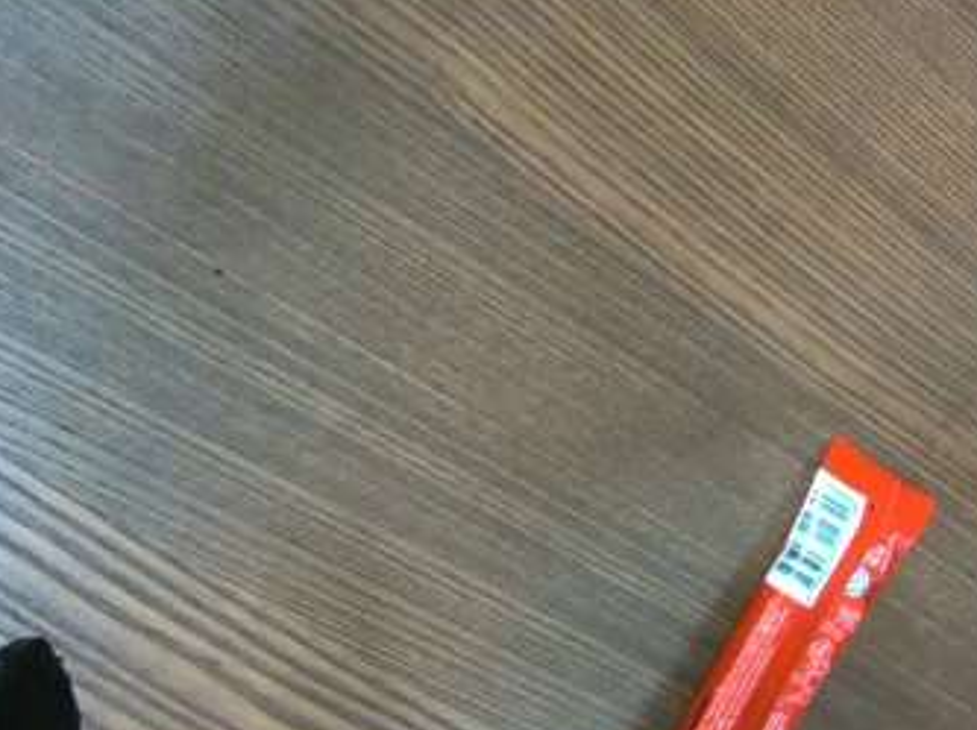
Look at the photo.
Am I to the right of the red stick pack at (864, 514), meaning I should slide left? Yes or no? No
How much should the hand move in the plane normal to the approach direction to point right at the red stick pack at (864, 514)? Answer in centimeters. 8.3 to the right; 7.7 down
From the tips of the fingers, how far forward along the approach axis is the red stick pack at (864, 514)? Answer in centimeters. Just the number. 13.8
